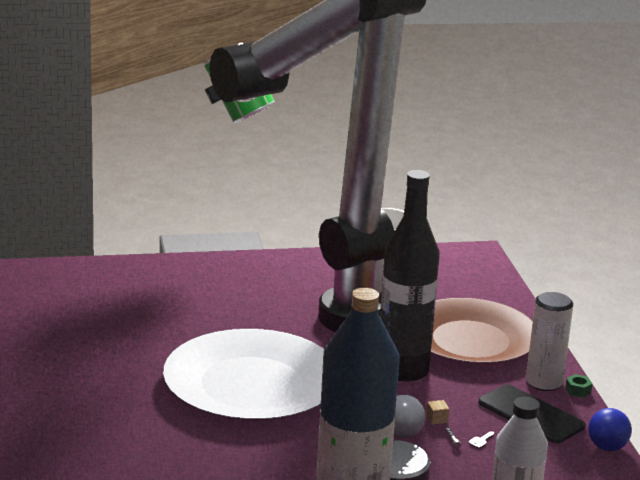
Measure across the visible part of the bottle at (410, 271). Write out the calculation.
Actual size ~ 30.7 cm
Edge pixels: (401, 380), (419, 170)
Apparent size = sqrt((419 - 401)**2 + (380 - 170)**2) = 211 px
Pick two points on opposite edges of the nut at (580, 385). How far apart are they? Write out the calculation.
Actual size ~ 3.5 cm
Edge pixels: (566, 383), (591, 388)
Apparent size = sqrt((591 - 566)**2 + (388 - 383)**2) = 25 px
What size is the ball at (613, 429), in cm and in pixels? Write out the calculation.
Actual size ~ 5.5 cm
Edge pixels: (588, 429), (631, 429)
Apparent size = 631 - 588 = 43 px
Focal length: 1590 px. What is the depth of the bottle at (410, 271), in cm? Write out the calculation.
Depth = focal length * actual size / apparent size = 1590 * 30.7 / 211 = 231.3 cm
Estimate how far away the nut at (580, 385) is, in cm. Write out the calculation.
Depth = focal length * actual size / apparent size = 1590 * 3.5 / 25 = 222.6 cm
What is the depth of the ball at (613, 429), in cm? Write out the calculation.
Depth = focal length * actual size / apparent size = 1590 * 5.5 / 43 = 203.4 cm
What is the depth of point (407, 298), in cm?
218.1
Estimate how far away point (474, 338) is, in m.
2.35
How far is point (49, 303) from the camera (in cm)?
239.7
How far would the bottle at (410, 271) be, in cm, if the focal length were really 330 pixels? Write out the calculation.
Depth = focal length * actual size / apparent size = 330 * 30.7 / 211 = 48.0 cm
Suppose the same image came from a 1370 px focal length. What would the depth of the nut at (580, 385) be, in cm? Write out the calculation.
Depth = focal length * actual size / apparent size = 1370 * 3.5 / 25 = 191.8 cm
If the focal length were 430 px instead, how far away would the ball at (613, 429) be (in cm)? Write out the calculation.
Depth = focal length * actual size / apparent size = 430 * 5.5 / 43 = 55.0 cm
